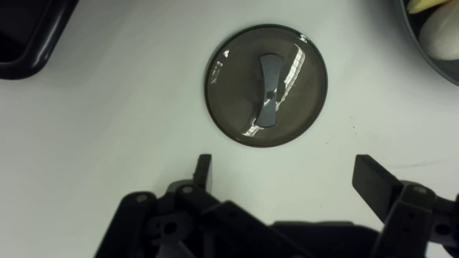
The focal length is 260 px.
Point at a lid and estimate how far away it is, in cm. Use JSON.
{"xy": [266, 78], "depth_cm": 23.3}
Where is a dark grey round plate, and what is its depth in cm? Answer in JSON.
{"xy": [411, 20], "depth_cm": 21.5}
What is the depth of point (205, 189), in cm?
12.5
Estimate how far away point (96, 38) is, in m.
0.213
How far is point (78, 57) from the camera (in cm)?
21.8
